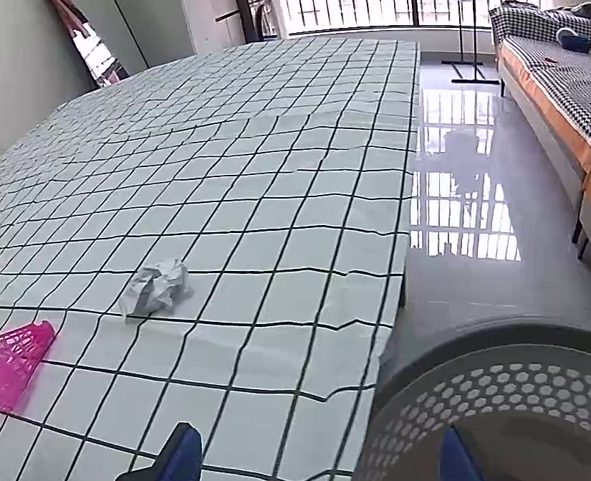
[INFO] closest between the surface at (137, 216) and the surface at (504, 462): surface at (504, 462)
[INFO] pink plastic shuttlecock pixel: (21, 362)
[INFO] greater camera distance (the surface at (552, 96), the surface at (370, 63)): surface at (552, 96)
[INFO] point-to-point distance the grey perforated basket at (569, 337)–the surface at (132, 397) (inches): 11
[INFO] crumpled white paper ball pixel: (159, 288)
